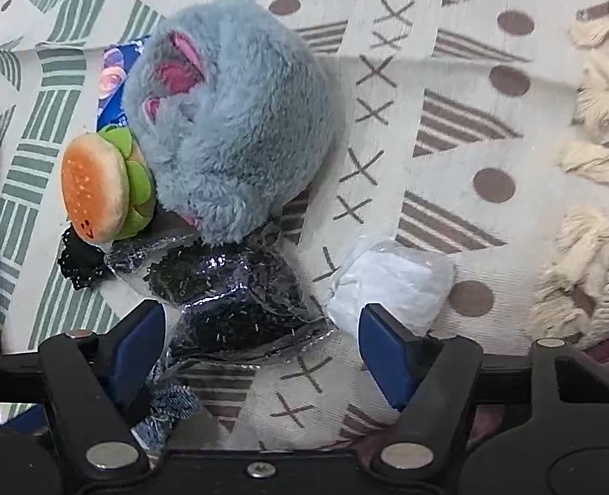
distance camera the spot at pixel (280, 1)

I'd say 24.9 cm.

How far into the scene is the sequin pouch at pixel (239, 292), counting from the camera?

Maybe 19.9 cm.

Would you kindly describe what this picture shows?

A gripper is positioned over a patterned fabric where several small items, including a soft toy and a plastic-wrapped packet, are grouped together.

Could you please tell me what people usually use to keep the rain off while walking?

An umbrella

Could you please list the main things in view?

Fluffy plush, toy burger, clear bag of black bits, white item in clear wrap, blue packet, denim item

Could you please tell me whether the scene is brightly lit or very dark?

Fairly brightly lit

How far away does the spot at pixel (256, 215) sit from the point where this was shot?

It's 19.7 cm away.

